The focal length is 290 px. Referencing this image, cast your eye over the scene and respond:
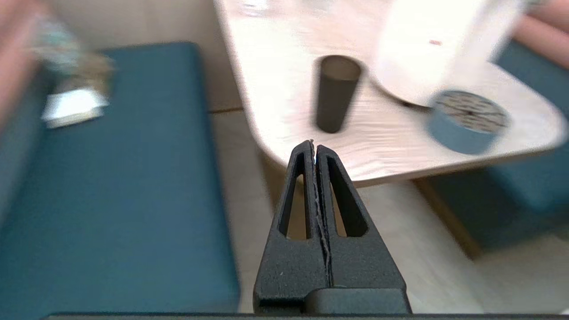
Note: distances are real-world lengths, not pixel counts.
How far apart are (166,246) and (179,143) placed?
360 millimetres

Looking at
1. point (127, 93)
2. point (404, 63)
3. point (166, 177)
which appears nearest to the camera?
point (404, 63)

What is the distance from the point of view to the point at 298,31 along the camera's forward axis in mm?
862

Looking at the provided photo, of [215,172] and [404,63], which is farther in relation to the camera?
[215,172]

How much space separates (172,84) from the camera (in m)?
1.161

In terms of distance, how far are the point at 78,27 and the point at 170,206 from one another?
98.0 cm

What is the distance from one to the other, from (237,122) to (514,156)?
134.5 centimetres

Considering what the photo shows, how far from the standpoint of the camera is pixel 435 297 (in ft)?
3.532

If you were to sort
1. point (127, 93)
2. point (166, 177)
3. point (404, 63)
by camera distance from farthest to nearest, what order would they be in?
point (127, 93) > point (166, 177) > point (404, 63)

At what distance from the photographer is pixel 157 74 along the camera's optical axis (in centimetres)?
120.5

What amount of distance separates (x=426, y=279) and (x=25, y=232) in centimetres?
129.6

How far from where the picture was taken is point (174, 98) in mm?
1094

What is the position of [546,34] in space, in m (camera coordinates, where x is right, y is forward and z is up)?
(1.051, 1.149, 0.520)

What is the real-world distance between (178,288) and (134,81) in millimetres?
889

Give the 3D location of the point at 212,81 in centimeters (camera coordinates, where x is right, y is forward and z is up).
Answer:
(-39.1, 155.7, 44.5)

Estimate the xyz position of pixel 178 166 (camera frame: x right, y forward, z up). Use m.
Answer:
(-0.319, 0.871, -0.007)

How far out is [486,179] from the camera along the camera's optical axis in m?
0.987

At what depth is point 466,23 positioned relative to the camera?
18.21 inches

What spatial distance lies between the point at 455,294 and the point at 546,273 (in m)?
0.416

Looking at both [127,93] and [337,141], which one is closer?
[337,141]

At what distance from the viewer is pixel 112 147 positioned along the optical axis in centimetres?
91.2

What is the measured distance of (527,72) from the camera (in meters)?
1.239

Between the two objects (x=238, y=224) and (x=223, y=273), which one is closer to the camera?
(x=223, y=273)
